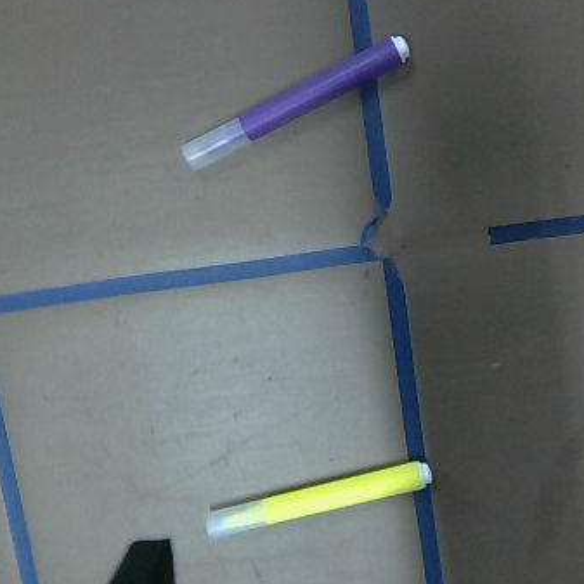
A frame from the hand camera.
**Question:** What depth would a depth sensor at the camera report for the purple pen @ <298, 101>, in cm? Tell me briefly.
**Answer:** Somewhere near 42.8 centimetres.

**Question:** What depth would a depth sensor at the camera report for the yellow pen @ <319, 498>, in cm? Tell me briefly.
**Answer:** Somewhere near 46.3 centimetres.

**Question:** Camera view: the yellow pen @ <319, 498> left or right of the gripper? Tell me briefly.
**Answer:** From what I can see, left.

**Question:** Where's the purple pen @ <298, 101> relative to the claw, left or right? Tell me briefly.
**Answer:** Left, no doubt.

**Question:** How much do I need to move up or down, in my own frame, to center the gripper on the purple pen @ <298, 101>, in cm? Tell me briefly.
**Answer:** 11.2 centimetres up in the wrist view.

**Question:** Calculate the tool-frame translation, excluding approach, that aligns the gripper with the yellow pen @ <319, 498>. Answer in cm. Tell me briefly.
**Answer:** It's 3.7 centimetres left and 11.3 centimetres down.

